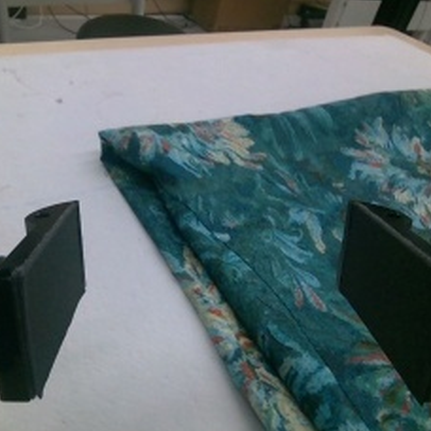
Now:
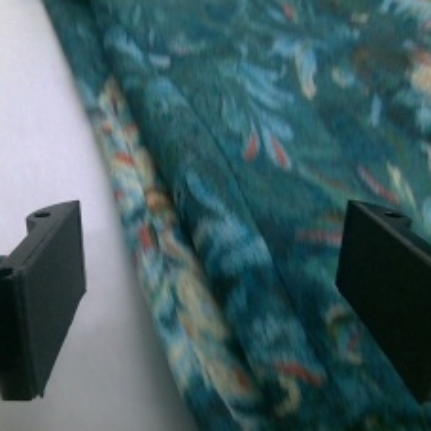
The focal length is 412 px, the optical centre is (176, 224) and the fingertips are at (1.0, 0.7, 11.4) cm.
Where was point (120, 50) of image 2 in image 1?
[195, 231]
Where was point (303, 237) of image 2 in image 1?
[349, 362]
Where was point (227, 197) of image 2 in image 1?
[298, 339]
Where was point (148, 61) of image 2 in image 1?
[216, 238]
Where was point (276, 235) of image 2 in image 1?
[334, 362]
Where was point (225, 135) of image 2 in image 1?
[282, 291]
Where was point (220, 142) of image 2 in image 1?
[281, 297]
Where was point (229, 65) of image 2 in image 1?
[267, 234]
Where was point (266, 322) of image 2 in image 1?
[347, 426]
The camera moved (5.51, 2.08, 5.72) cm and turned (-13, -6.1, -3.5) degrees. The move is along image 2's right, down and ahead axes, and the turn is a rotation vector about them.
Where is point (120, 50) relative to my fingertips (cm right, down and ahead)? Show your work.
Same point in image 1: (195, 231)
Lens distortion: small
With the camera's turn undone = (195, 231) rotated by (13, 6.1, 3.5) degrees = (243, 138)
Disparity in x = 243 - 120 = 123 px
Pixels from centre = 243 - 176 = 67 px
Depth = (focal length * move right - pixels from centre * move ahead) / disparity = (412 * 5.51 - 67 * 5.72) / 123 = (2270.12 - 383.24) / 123 = 1886.88 / 123 = 15.3 cm
Right of the camera = (x - centre x) * depth / focal length = (120 - 176) * 15.3 / 412 = -2.1 cm
Down from the camera = (y - centre y) * depth / focal length = (50 - 224) * 15.3 / 412 = -6.5 cm
Offset = (right, down, depth) - fingertips = (-2.1, -6.5, 15.3) - (1.0, 0.7, 11.4) = (-3.1, -7.2, 3.9) cm
Is that point where the fingertips would close? no
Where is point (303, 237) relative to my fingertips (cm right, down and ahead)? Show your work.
Same point in image 1: (349, 362)
Lens distortion: small
With the camera's turn undone = (349, 362) rotated by (13, 6.1, 3.5) degrees = (386, 279)
Disparity in x = 386 - 303 = 83 px
Pixels from centre = 386 - 176 = 210 px
Depth = (focal length * move right - pixels from centre * move ahead) / disparity = (412 * 5.51 - 210 * 5.72) / 83 = (2270.12 - 1201.2) / 83 = 1068.92 / 83 = 12.9 cm
Right of the camera = (x - centre x) * depth / focal length = (303 - 176) * 12.9 / 412 = 4.0 cm
Down from the camera = (y - centre y) * depth / focal length = (237 - 224) * 12.9 / 412 = 0.4 cm
Offset = (right, down, depth) - fingertips = (4.0, 0.4, 12.9) - (1.0, 0.7, 11.4) = (3.0, -0.3, 1.5) cm
Is that point where the fingertips would close? no
